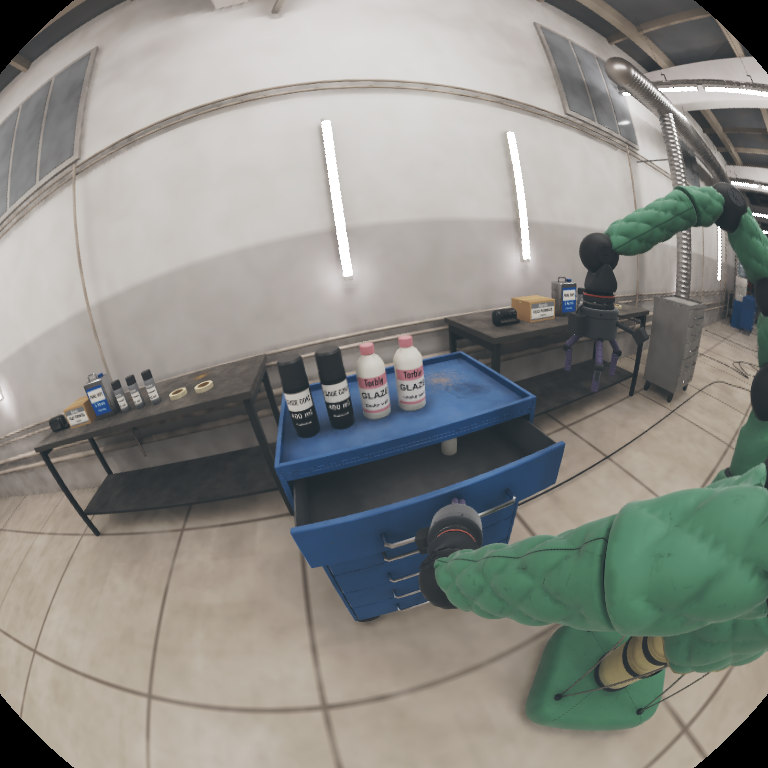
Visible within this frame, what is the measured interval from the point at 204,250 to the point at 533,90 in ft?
10.687

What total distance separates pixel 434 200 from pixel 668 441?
2.654 meters

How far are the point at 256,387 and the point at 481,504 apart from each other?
1.344 m

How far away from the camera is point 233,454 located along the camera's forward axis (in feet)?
6.522

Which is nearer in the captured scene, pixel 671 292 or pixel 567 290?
pixel 567 290

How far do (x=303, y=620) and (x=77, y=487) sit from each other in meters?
3.070

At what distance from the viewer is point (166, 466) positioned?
1886 mm

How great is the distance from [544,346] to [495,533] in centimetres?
220.7

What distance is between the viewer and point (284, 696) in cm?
67.2

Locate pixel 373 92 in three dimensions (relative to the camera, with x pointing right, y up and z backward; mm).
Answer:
(-77, 2131, -1429)

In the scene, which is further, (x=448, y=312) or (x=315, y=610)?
(x=448, y=312)

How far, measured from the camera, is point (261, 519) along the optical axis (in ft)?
5.471

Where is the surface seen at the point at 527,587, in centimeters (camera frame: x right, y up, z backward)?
(9.4, -13.3, -14.7)

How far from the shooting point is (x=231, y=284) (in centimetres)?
175.8

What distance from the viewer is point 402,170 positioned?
173.9 cm

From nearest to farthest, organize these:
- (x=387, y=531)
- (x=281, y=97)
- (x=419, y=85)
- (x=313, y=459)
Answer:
1. (x=387, y=531)
2. (x=313, y=459)
3. (x=281, y=97)
4. (x=419, y=85)

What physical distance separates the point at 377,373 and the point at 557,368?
2.780 meters

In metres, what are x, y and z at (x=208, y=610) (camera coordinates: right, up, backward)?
(-0.911, -1.175, -1.035)

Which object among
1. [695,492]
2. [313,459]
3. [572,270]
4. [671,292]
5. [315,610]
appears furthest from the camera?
[671,292]

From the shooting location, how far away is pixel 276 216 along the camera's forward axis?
5.476 feet

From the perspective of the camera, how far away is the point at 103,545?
1.299 metres

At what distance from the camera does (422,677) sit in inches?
29.62
